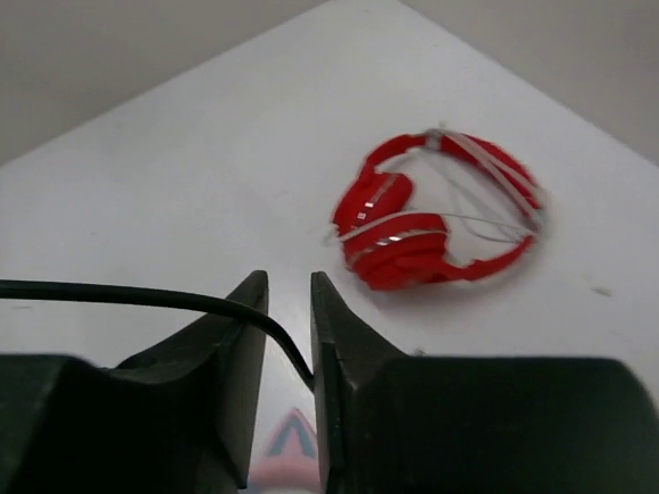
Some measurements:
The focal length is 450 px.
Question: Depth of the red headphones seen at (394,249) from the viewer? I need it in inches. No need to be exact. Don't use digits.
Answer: Fourteen inches

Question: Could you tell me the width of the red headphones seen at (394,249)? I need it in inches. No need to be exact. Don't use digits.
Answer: Seven inches

